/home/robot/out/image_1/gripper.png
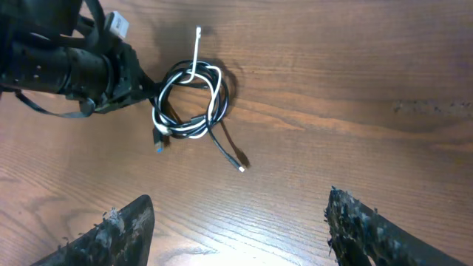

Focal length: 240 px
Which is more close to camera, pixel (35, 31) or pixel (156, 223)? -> Pixel (35, 31).
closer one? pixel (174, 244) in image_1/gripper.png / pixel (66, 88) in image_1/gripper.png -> Pixel (66, 88) in image_1/gripper.png.
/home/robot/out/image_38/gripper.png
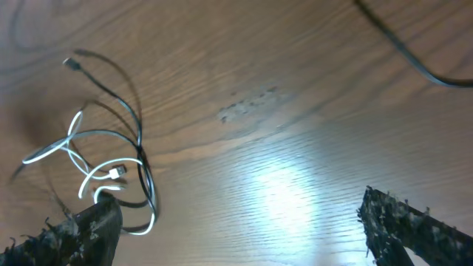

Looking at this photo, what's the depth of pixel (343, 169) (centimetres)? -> 25.9 cm.
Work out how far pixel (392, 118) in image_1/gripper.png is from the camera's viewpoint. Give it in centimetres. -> 28.6 cm.
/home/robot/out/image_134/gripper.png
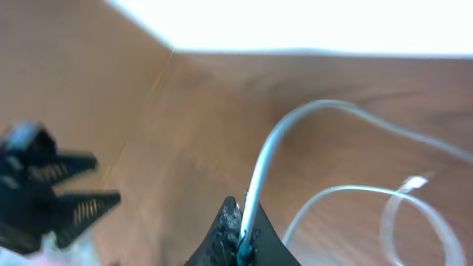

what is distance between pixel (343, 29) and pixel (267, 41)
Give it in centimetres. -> 20.3 cm.
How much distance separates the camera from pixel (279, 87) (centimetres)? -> 55.8 cm.
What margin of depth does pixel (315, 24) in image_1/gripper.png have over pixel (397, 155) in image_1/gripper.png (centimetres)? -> 7.1 cm.
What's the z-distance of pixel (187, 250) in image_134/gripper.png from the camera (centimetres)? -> 55.5 cm.
